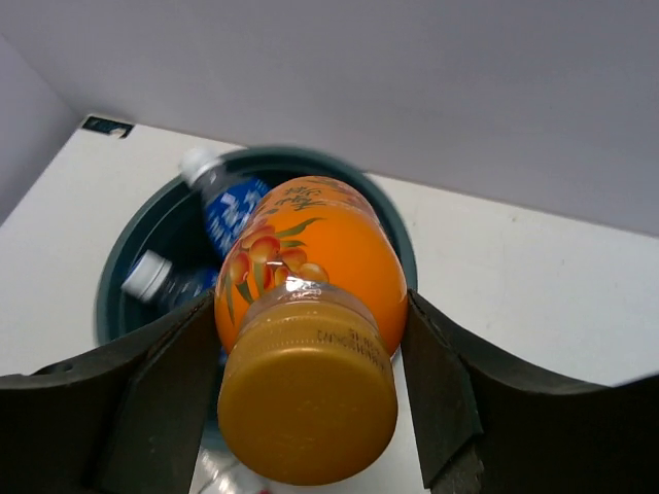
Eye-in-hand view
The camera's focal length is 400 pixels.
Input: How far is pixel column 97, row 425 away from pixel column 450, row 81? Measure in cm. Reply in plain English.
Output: Between pixel column 97, row 425 and pixel column 450, row 81, the distance is 44.7 cm.
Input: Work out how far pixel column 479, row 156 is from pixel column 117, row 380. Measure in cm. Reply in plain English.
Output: The distance separating pixel column 479, row 156 and pixel column 117, row 380 is roughly 50.4 cm.
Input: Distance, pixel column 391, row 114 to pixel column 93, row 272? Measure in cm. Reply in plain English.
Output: The segment joining pixel column 391, row 114 and pixel column 93, row 272 has a length of 48.4 cm.
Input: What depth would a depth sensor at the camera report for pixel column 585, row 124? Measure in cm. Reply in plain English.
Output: The distance from the camera to pixel column 585, row 124 is 40.8 cm.
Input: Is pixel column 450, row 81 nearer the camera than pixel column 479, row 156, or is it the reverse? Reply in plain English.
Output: Measured from the camera, the closer of pixel column 450, row 81 and pixel column 479, row 156 is pixel column 450, row 81.
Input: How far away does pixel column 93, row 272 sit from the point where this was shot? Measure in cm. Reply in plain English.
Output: The estimated depth of pixel column 93, row 272 from the camera is 59.8 cm.
